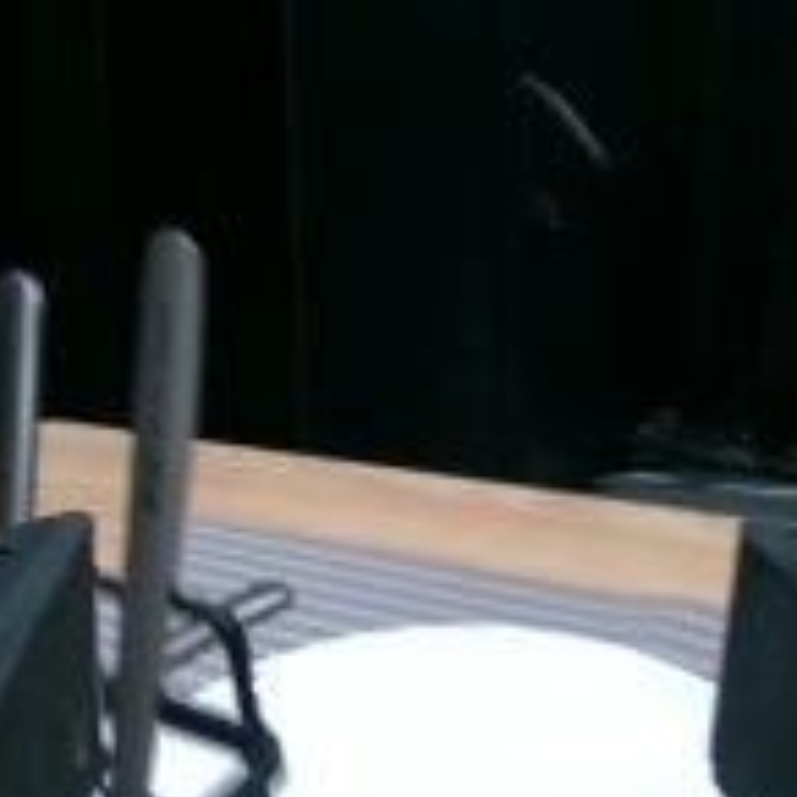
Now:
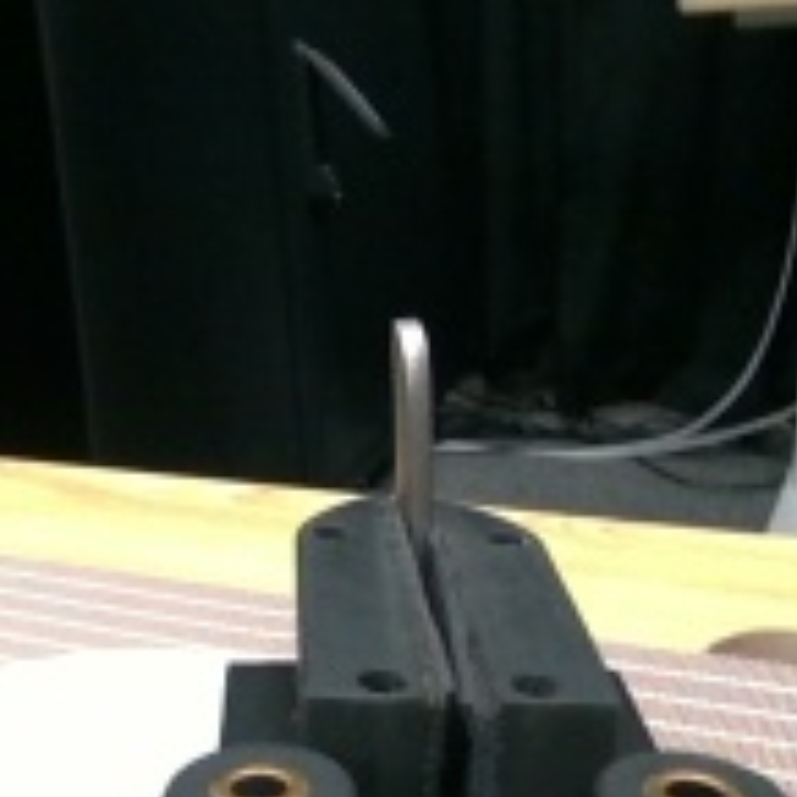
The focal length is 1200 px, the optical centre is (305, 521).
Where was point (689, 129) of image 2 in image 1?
out of view
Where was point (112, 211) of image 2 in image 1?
[337, 233]
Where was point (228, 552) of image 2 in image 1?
[531, 549]
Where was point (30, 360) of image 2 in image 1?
[249, 370]
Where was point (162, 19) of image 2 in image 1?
[395, 50]
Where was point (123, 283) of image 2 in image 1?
[342, 301]
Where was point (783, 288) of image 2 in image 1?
out of view
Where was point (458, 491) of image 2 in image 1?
hidden
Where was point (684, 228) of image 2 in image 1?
out of view
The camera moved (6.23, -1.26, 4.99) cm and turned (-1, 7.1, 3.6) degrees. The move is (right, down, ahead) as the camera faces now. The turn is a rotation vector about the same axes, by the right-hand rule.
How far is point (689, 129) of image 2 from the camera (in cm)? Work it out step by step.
Same point in image 1: out of view, so can't triangulate
Depth ≈ 178.6 cm
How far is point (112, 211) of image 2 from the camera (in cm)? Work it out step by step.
Same point in image 1: (337, 233)
Lens distortion: small
With the camera's turn undone = (337, 233) rotated by (1, -7.1, -3.6) degrees = (169, 212)
Disparity in x = 169 - 112 = 57 px
Pixels from centre = 169 - 305 = -136 px
Depth = (focal length * move right - pixels from centre * move ahead) / disparity = (1200 * 6.23 - (-136) * 4.99) / 57 = (7476 - (-678.64)) / 57 = 8154.64 / 57 = 143.1 cm
